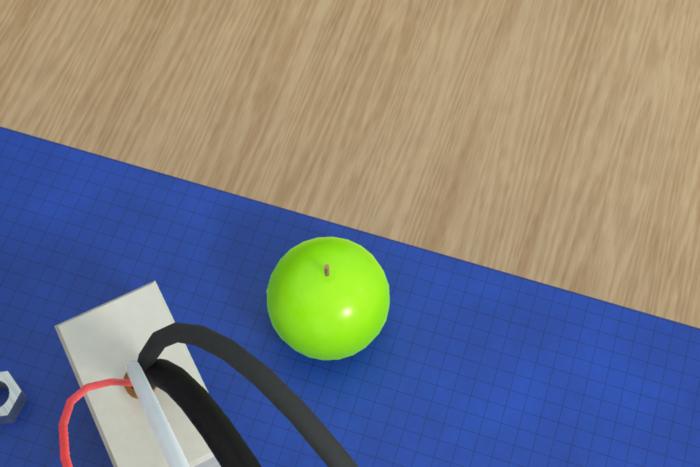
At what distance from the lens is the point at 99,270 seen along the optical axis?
66.0cm

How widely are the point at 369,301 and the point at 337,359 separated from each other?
0.139ft

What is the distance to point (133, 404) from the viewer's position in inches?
21.84

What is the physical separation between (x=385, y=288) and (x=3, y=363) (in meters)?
0.223

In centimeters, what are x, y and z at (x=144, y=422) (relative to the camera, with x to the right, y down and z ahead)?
(-10.2, 9.3, 55.1)

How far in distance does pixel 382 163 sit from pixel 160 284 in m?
0.892

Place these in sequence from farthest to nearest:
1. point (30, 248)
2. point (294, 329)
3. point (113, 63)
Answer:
point (113, 63)
point (30, 248)
point (294, 329)

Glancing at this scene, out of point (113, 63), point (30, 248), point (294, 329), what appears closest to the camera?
point (294, 329)

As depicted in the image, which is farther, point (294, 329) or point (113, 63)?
point (113, 63)

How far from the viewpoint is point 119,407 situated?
1.817ft

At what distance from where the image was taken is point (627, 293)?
1437 mm

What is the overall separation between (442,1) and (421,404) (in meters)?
1.122

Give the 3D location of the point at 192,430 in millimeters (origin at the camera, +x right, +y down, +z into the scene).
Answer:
(-78, 97, 548)

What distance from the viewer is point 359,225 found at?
4.863ft

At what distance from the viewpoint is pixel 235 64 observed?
1600 millimetres

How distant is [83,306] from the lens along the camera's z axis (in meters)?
0.650

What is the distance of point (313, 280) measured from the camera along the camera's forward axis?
589mm

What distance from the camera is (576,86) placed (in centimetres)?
158.2

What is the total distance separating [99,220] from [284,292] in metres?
0.148

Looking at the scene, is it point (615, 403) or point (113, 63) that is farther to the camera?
point (113, 63)

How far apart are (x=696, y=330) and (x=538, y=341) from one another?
0.092 m

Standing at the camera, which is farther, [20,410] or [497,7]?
[497,7]

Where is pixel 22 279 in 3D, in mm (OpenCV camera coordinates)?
(-193, 27, 658)
